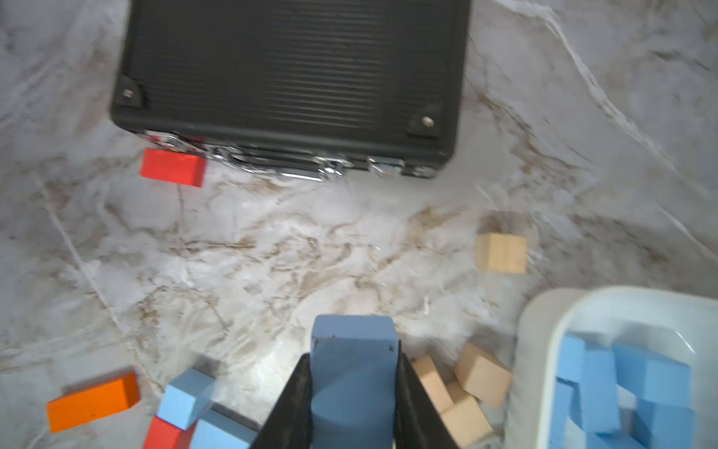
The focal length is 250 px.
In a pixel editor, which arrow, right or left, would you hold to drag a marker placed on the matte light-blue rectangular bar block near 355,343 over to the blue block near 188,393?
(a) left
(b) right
a
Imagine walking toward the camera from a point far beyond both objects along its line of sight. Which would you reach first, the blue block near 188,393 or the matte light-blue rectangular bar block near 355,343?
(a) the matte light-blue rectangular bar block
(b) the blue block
b
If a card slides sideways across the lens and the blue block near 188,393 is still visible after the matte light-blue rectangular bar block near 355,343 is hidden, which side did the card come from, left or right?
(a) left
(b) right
b
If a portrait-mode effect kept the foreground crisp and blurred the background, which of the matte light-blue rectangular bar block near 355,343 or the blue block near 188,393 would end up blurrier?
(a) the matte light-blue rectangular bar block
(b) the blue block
b
